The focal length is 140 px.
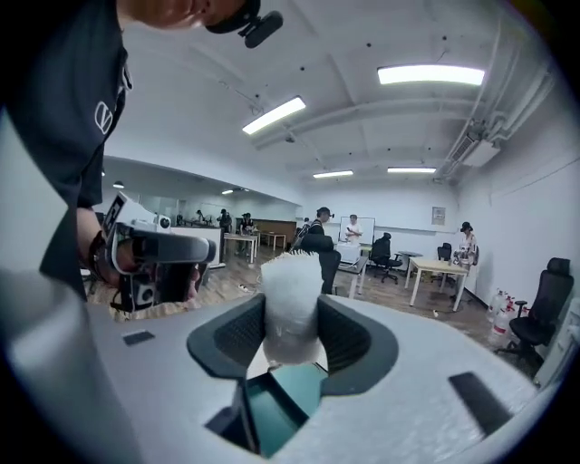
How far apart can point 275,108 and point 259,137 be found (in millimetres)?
2071

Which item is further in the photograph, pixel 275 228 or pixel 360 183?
pixel 275 228

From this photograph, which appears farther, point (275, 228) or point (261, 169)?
point (275, 228)

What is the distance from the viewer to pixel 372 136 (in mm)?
2710

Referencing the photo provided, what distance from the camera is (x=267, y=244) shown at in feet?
22.948

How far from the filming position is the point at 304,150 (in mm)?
3842

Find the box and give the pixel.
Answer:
(276, 403)

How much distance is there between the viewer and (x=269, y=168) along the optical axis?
14.140 feet

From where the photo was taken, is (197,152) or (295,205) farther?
(295,205)

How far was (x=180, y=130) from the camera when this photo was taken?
1950 mm

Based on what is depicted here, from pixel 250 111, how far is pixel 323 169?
2838 millimetres

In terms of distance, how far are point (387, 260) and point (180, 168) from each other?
5.335m

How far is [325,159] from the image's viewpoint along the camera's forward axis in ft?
13.881

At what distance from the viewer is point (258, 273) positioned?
3.336 meters

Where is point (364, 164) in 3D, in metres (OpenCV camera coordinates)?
(2.227, -1.974, 3.668)

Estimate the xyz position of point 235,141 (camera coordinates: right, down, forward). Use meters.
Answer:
(-1.515, -2.317, 3.115)

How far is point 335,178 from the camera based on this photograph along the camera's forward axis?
508.3 centimetres

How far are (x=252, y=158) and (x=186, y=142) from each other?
1902 mm
